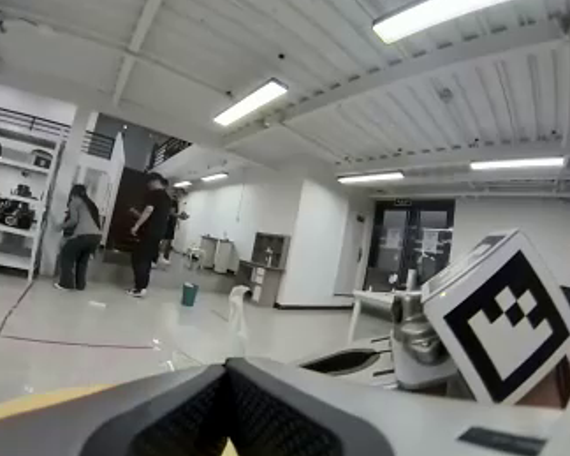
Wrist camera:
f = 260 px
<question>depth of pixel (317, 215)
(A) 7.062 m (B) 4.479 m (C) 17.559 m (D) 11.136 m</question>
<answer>(B)</answer>
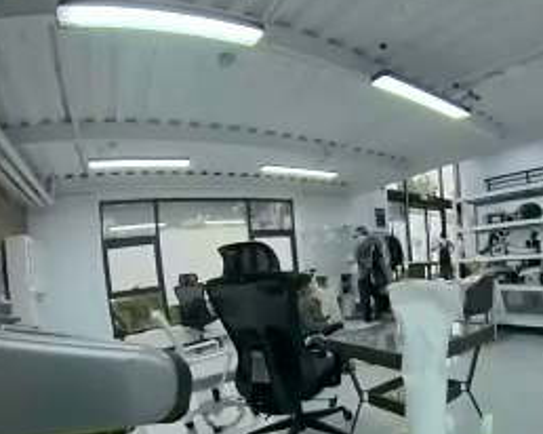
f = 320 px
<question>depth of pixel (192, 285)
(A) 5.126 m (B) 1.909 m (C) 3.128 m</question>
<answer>(A)</answer>
